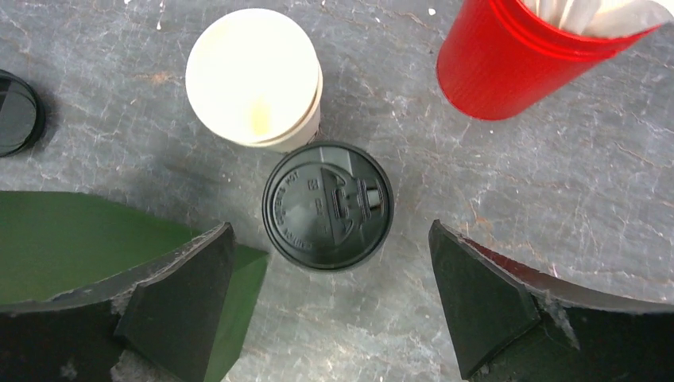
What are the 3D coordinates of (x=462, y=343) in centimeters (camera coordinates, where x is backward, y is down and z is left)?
(-11.3, 5.0, -4.2)

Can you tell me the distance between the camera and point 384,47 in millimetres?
350

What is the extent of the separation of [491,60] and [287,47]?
0.470ft

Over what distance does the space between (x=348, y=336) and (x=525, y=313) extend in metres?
0.283

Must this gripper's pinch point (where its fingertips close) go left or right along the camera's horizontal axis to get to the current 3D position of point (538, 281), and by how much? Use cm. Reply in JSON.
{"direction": "right", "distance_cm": 5.2}

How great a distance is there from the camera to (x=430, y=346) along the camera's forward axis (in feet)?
1.075

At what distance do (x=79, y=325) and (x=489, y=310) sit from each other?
9.4 cm

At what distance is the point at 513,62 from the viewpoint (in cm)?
22.8

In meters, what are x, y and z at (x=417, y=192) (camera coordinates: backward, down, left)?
(-0.338, 0.000, -0.081)

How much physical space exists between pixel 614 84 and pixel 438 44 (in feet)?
0.574

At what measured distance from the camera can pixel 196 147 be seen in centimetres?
35.6

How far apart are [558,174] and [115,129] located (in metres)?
0.454

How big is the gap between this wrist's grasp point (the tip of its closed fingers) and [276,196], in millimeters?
89

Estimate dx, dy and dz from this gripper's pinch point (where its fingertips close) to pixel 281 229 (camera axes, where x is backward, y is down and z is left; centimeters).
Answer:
(-7.8, 0.8, 3.4)

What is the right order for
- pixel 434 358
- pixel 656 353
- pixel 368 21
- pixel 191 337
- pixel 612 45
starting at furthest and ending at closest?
pixel 368 21 → pixel 434 358 → pixel 612 45 → pixel 191 337 → pixel 656 353

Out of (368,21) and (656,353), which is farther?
(368,21)

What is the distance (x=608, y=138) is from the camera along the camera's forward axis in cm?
33.0

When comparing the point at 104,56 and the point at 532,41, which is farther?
the point at 104,56

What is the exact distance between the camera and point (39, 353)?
0.055 meters

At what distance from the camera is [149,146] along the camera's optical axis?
0.359 metres

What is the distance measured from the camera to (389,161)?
34.1cm

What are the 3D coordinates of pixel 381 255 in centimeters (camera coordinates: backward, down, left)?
(-33.6, 6.2, -4.6)

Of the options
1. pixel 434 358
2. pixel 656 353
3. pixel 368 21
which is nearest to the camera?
pixel 656 353

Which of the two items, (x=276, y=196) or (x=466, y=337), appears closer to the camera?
(x=466, y=337)

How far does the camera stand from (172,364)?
0.306 feet

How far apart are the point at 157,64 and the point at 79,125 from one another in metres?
0.106

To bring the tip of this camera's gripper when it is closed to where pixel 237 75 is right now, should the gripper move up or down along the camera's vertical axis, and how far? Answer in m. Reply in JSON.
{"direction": "up", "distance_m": 0.094}
